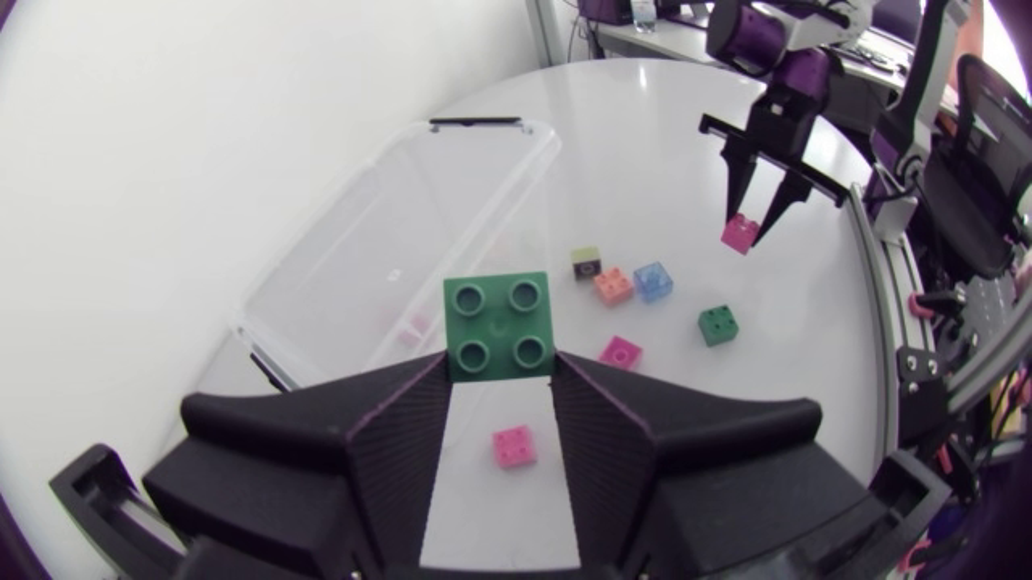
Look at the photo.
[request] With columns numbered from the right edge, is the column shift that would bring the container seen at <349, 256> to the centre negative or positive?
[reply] Negative.
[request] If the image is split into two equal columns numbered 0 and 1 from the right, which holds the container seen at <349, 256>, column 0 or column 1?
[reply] Column 1.
